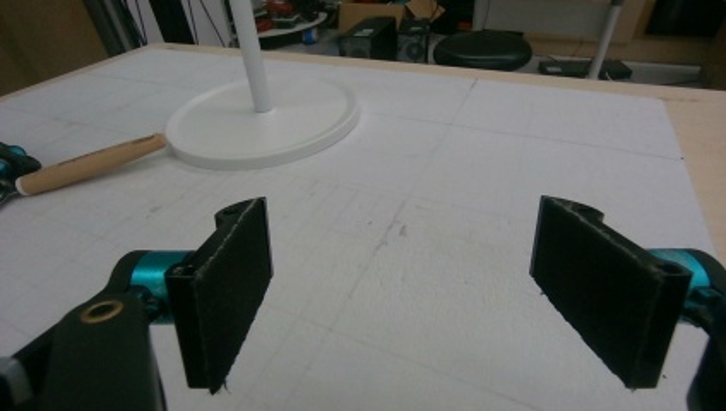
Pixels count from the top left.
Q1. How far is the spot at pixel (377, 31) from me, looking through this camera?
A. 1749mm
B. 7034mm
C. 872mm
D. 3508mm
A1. A.

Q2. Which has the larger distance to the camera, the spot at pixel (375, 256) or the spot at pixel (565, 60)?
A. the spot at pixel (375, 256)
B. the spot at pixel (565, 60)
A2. B.

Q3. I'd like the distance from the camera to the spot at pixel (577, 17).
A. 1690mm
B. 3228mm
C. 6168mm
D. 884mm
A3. A.

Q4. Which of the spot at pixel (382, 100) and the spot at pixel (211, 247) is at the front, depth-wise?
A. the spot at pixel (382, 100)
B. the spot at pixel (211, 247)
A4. B.

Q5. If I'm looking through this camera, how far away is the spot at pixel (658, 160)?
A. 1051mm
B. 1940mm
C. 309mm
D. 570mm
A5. C.

